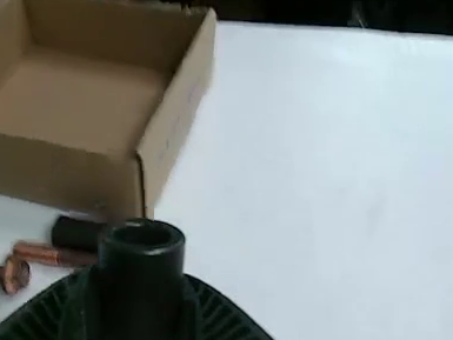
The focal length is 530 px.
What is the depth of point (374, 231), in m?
0.295
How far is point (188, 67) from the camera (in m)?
0.318
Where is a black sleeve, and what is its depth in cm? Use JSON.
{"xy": [141, 252], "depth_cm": 12.5}
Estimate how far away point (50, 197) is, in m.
0.308
